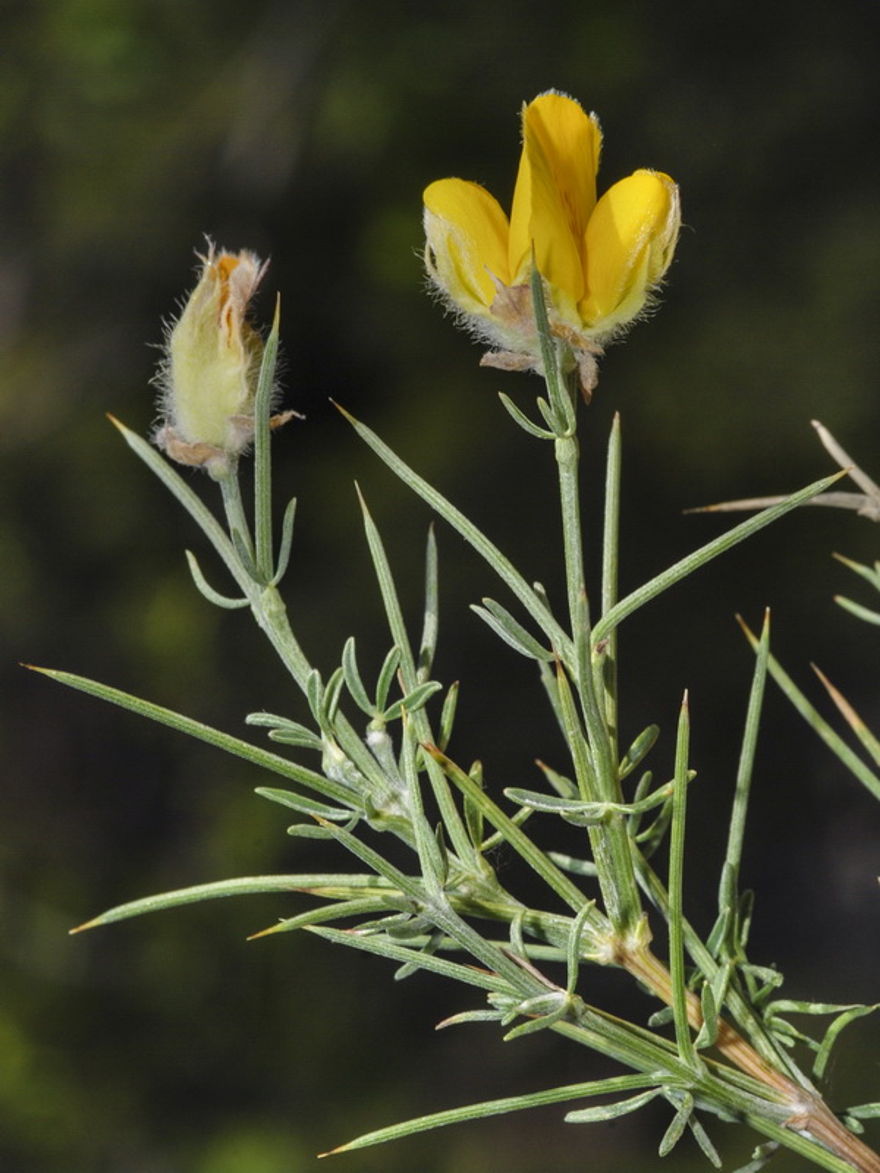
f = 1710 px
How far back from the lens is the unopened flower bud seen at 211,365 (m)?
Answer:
0.109 m
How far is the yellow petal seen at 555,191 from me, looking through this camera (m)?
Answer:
0.097 m
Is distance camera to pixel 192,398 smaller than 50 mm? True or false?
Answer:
false
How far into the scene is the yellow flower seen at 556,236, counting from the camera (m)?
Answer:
0.097 m
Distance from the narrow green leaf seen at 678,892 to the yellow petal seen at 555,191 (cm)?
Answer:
4.0 cm
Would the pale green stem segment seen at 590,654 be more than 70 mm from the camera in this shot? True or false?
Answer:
true
